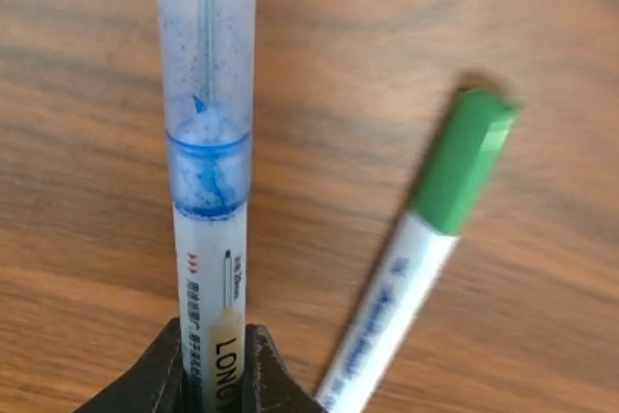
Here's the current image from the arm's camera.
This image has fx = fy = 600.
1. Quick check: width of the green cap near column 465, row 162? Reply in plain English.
1.3 centimetres or so.
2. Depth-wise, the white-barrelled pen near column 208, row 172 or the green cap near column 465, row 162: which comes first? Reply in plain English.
The closer one is the white-barrelled pen.
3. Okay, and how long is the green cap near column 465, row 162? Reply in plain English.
3.1 centimetres.
